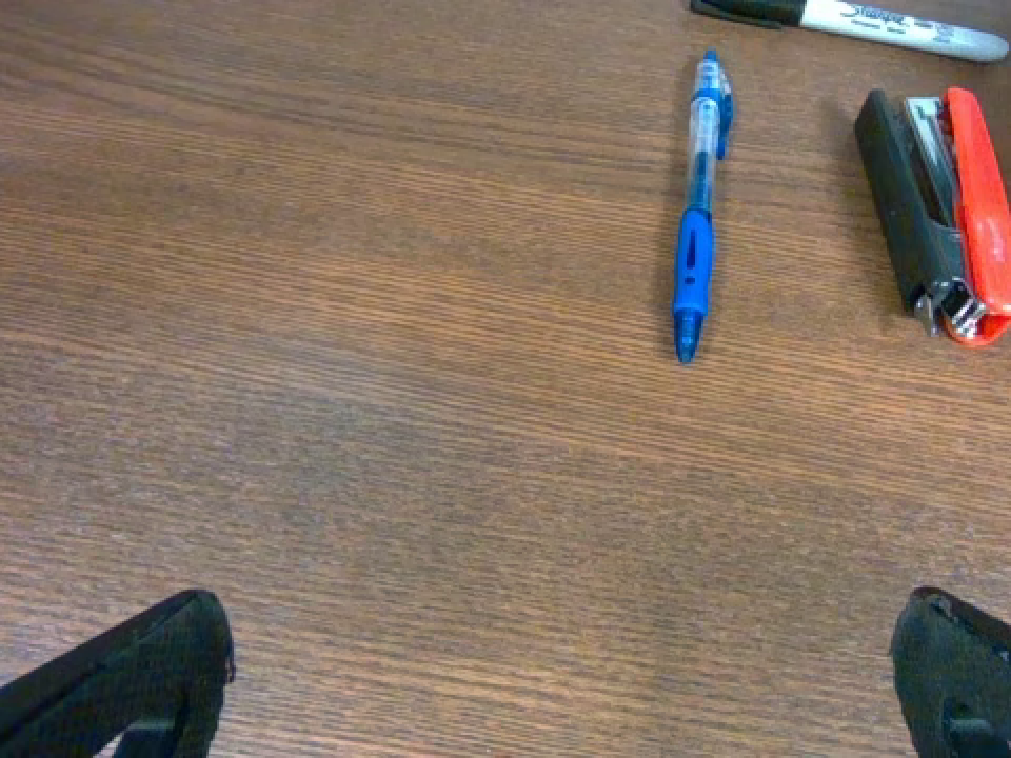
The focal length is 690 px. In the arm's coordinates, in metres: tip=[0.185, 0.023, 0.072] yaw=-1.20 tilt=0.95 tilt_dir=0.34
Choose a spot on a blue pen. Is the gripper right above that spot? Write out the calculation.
Blue pen: at (710, 104)
Where the gripper would land: (551, 677)
Gap right in the image ≈ 0.055 m
Gap up in the image ≈ 0.197 m
Image right, in the arm's axes = (cos(yaw), sin(yaw)) = (cos(-1.20), sin(-1.20)) = (0.362, -0.932)
Image up, in the arm's axes = (-sin(yaw), cos(yaw)) = (0.932, 0.362)
Move = gap right × image right + gap up × image up = 0.055 × (0.362, -0.932) + 0.197 × (0.932, 0.362) = (0.204, 0.020) m
New position = tip + move = (0.185, 0.023) + (0.204, 0.020) = (0.389, 0.043) m
Length of the move = √(0.204² + 0.020²) = 0.205 m
Lined up (within 0.02 m)? 0.205 ≥ 0.02, so no
